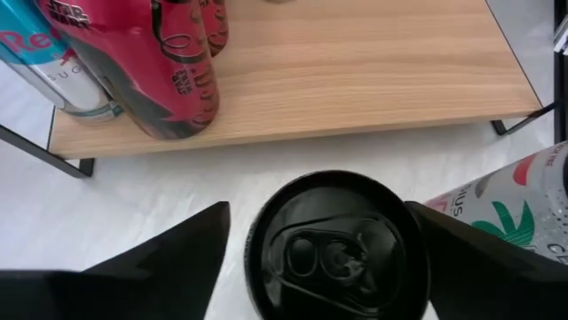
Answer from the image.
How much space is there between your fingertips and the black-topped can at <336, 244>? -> 1.0 in.
